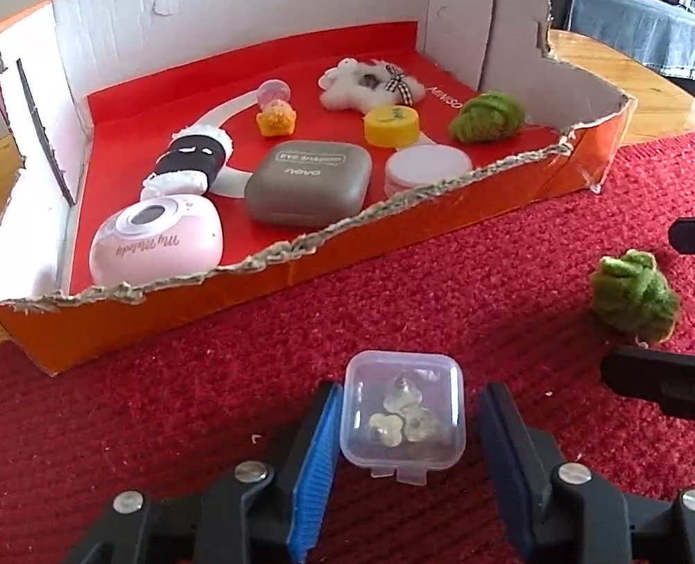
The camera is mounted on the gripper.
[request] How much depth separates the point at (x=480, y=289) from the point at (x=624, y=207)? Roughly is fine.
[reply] roughly 31 millimetres
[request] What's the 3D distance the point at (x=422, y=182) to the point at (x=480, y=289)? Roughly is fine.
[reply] roughly 50 millimetres
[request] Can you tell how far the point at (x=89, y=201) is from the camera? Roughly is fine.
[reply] roughly 203 millimetres
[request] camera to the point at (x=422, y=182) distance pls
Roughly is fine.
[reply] roughly 169 millimetres
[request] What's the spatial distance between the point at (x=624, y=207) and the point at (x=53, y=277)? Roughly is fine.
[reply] roughly 282 millimetres
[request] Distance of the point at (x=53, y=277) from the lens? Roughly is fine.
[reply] roughly 161 millimetres
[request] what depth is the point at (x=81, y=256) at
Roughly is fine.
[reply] roughly 174 millimetres
